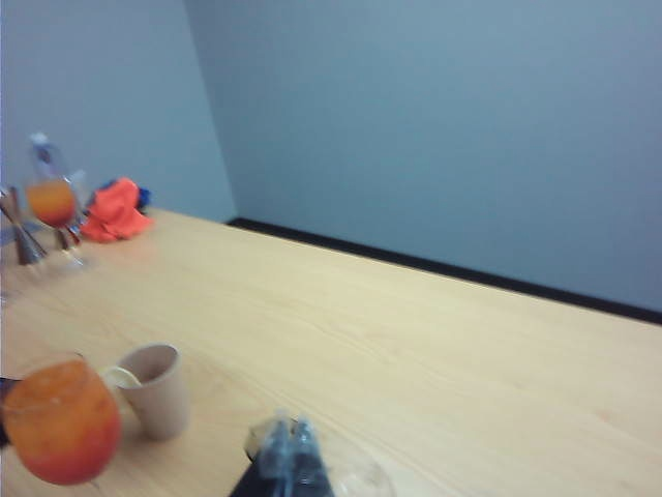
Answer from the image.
1. the camera and point (x=281, y=415) more than 1 m apart? (yes/no)
No.
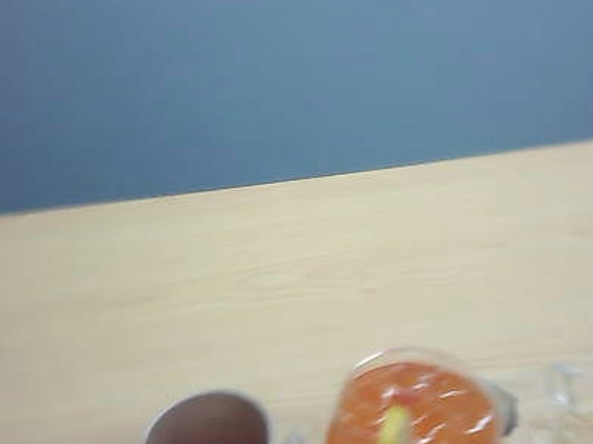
2. the camera and the cup located at (x=196, y=441) more than 0.73 m apart? (yes/no)
No.
